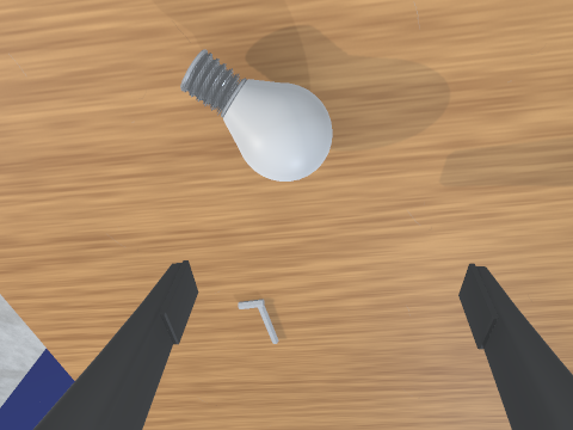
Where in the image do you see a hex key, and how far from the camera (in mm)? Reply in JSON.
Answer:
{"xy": [263, 314], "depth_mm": 217}

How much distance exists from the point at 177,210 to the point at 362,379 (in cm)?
17.4

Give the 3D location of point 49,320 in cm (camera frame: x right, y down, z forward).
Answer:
(-15.0, 6.7, 24.5)

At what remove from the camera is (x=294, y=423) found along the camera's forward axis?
0.962 feet

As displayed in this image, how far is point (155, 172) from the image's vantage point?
0.572 feet

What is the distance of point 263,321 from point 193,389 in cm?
9.8

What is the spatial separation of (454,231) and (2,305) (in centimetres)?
190.4

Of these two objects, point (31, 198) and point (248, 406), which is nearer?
point (31, 198)

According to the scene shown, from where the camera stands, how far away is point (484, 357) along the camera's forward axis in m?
0.226

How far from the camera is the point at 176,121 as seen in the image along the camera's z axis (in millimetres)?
159

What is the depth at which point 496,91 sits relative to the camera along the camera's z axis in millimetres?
136

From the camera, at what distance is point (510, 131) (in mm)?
144

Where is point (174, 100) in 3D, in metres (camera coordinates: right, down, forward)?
(-0.046, -0.047, 0.154)

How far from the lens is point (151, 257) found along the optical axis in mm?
205

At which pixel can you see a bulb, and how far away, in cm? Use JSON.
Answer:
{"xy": [264, 118], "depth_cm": 12.0}

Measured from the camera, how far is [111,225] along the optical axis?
0.640 ft

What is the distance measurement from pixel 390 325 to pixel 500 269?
72 millimetres

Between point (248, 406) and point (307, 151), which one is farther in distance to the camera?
point (248, 406)
